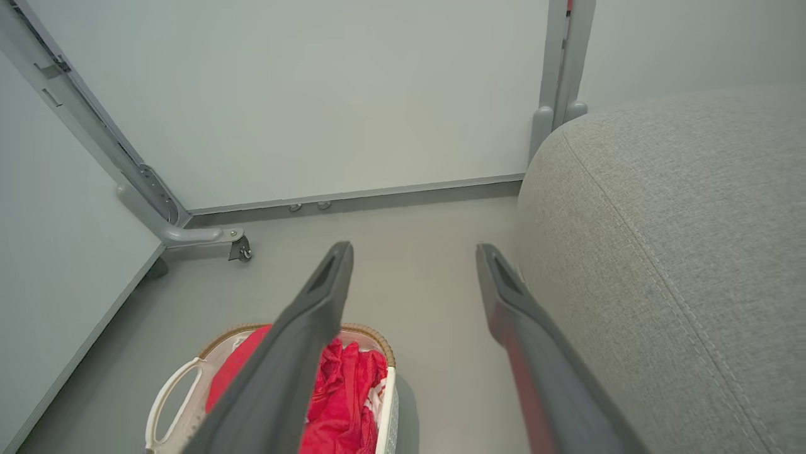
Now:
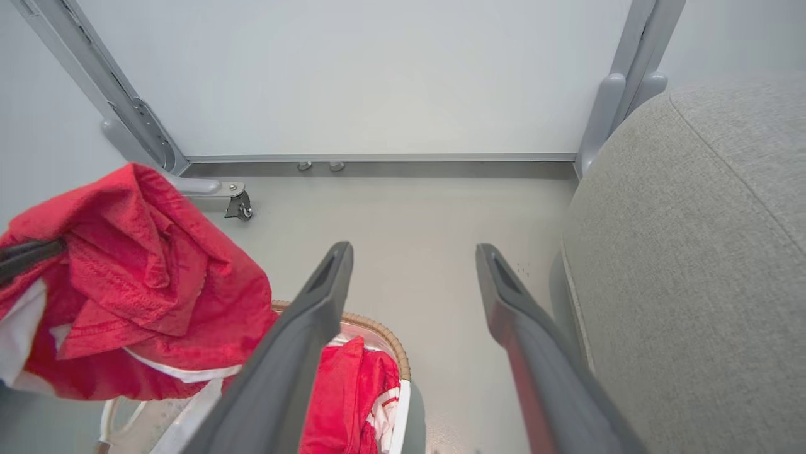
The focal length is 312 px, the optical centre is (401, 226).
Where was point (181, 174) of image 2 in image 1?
[184, 226]
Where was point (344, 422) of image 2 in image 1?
[347, 408]
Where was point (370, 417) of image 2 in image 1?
[368, 403]
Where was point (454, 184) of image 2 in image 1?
[428, 209]
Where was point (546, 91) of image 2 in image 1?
[491, 125]
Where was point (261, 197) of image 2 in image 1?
[258, 239]
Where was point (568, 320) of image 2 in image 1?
hidden
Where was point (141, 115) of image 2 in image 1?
[146, 178]
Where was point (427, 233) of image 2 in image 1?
[408, 254]
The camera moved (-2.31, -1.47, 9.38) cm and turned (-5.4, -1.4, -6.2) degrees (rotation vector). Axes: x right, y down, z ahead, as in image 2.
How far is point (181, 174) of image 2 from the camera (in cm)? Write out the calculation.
Match in image 1: (184, 226)
Lens distortion: small
With the camera's turn undone = (184, 226) rotated by (5.4, 1.4, 6.2) degrees = (196, 174)
Shift in x = 196 - 181 = 15 px
Pixels from centre = 196 - 401 = -205 px
Depth = (focal length × move right - pixels from centre × move ahead) / shift = (312 × (-2.31) - (-205) × 9.38) / 15 = (-720.72 - (-1922.9)) / 15 = 1202.18 / 15 = 80.1 cm
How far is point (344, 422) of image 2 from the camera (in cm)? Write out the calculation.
Match in image 1: (347, 408)
Lens distortion: small
With the camera's turn undone = (347, 408) rotated by (5.4, 1.4, 6.2) degrees = (340, 364)
Shift in y = 364 - 422 = -58 px
Pixels from centre = 364 - 226 = 138 px
Depth = (focal length × move down - pixels from centre × move ahead) / shift = (312 × (-1.47) - 138 × 9.38) / (-58) = (-458.64 - 1294.44) / (-58) = -1753.08 / (-58) = 30.2 cm
